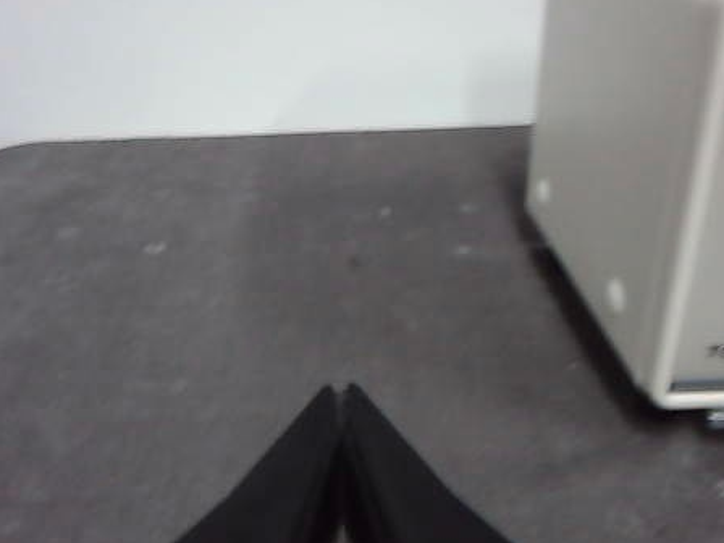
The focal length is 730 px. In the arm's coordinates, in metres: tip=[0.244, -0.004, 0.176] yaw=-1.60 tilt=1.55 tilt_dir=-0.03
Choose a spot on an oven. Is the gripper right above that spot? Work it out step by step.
Oven: pixel (669, 149)
Where the gripper would land: below the image
Error right in the image ≈ 0.127 m
Error up in the image ≈ 0.176 m
Image right, in the arm's axes = (cos(yaw), sin(yaw)) = (cos(-1.60), sin(-1.60)) = (-0.029, -1.000)
Image up, in the arm's axes = (-sin(yaw), cos(yaw)) = (1.000, -0.029)
Move = error right * image right + error up * image up = 0.127 * (-0.029, -1.000) + 0.176 * (1.000, -0.029) = (0.172, -0.132) m
New position = tip + move = (0.244, -0.004) + (0.172, -0.132) = (0.416, -0.136) m
Distance to move = sqrt(0.172^2 + (-0.132)^2) = 0.217 m
Lined up (within 0.02 m)? 0.217 >= 0.02, so no
